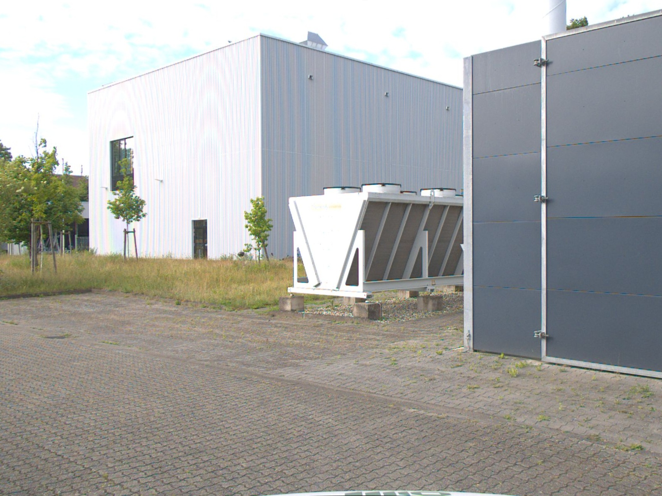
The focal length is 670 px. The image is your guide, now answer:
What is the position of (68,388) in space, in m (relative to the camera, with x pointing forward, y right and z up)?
(7.91, -3.04, -1.56)

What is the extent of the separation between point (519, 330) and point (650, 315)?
172 centimetres

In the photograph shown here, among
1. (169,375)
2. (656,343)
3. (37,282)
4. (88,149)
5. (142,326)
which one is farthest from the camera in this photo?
(88,149)

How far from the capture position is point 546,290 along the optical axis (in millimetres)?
7851

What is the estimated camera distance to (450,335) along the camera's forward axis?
10.8 m

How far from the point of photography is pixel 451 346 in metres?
9.44

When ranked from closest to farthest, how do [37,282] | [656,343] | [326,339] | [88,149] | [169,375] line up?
[656,343], [169,375], [326,339], [37,282], [88,149]

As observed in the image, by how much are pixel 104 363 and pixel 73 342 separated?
2.91m

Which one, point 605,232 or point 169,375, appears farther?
point 169,375

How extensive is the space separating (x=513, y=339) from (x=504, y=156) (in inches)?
87.4

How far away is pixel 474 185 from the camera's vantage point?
28.6ft

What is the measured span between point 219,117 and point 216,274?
24539 millimetres

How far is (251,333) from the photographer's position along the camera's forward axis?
40.1 feet

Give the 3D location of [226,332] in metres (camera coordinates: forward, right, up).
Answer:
(12.37, -1.92, -1.49)

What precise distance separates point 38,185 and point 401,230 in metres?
13.1

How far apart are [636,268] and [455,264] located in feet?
30.7

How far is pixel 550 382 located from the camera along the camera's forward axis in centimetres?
698

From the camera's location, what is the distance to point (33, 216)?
82.2 feet

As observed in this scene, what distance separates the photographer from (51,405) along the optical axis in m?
6.99

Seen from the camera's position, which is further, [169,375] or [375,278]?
[375,278]

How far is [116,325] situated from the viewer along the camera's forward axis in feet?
47.3

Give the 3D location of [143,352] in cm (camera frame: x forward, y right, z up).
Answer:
(1073, -296, -158)

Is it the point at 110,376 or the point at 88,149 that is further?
the point at 88,149
